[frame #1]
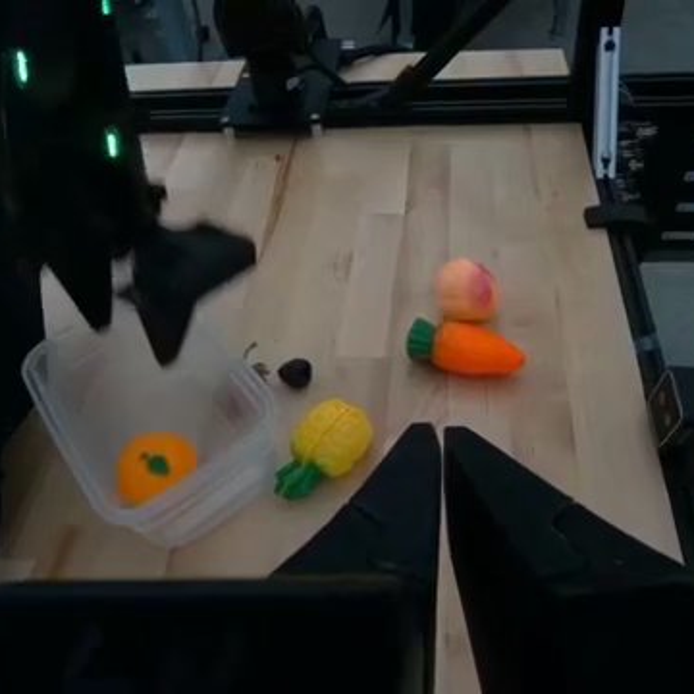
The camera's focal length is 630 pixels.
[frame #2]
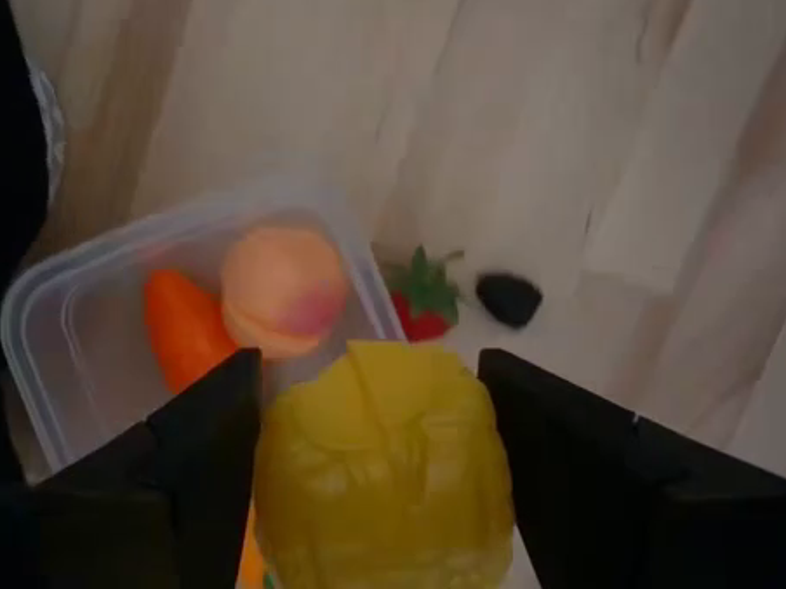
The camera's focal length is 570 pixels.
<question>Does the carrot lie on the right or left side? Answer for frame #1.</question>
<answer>Right.</answer>
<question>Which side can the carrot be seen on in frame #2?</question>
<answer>Left.</answer>
